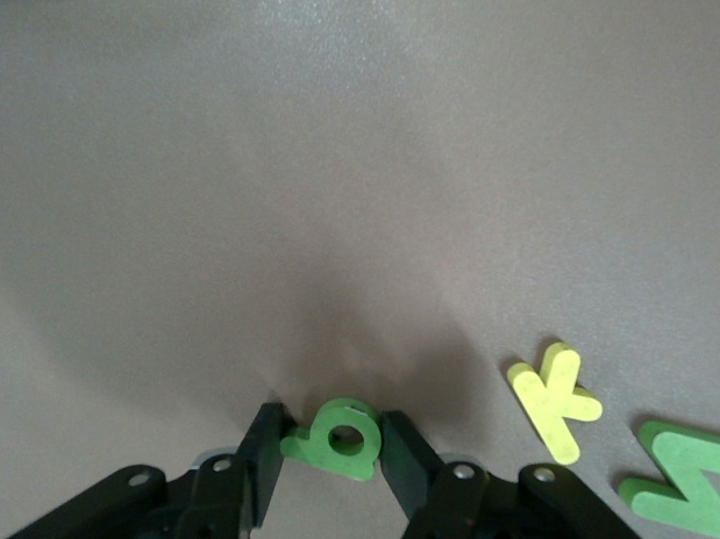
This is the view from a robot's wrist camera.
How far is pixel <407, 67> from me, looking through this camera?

About 13.7 cm

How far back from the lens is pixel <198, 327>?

About 15.5 cm

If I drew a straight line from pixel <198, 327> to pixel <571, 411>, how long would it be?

About 12.4 cm

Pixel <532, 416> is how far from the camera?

About 13.8 cm

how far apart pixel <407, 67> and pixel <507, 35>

About 3.0 cm

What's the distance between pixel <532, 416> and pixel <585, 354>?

About 2.6 cm

